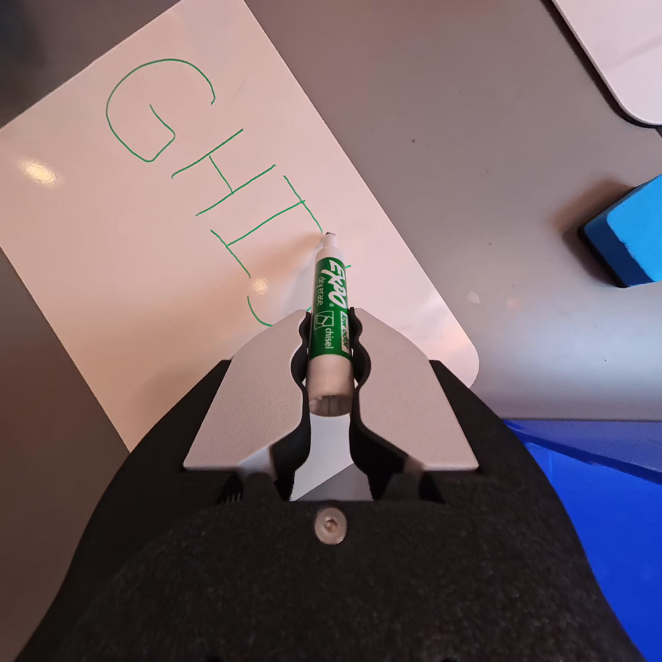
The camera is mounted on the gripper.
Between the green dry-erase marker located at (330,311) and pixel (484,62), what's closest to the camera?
the green dry-erase marker located at (330,311)
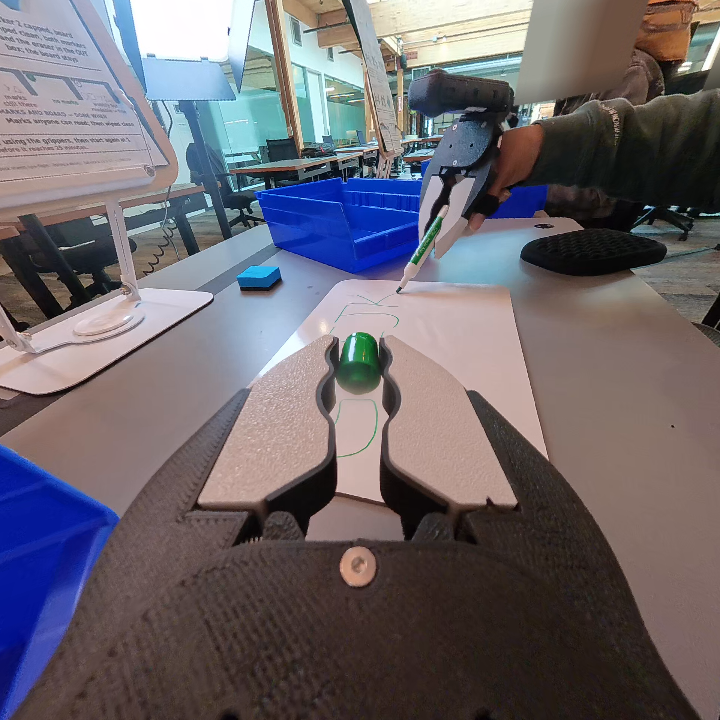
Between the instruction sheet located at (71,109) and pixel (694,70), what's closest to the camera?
the instruction sheet located at (71,109)
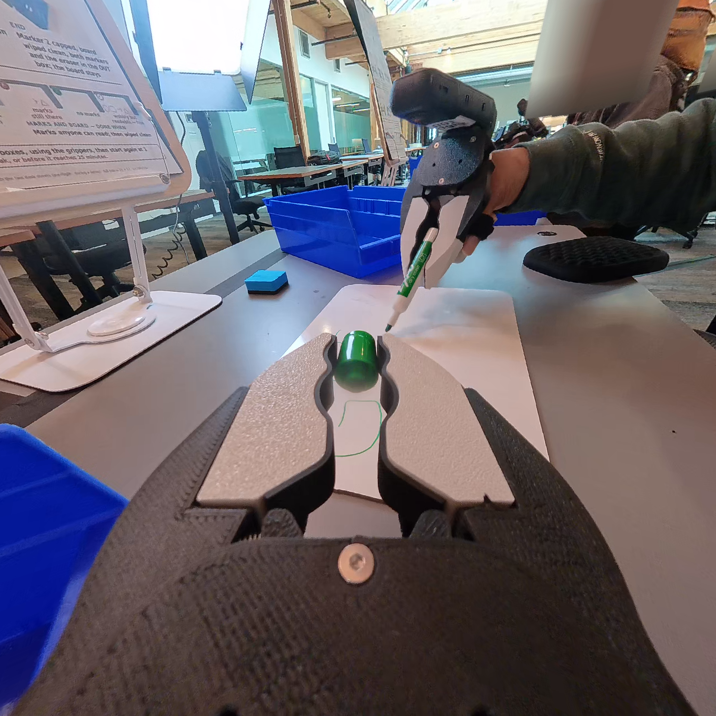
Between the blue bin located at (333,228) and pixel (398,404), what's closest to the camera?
pixel (398,404)
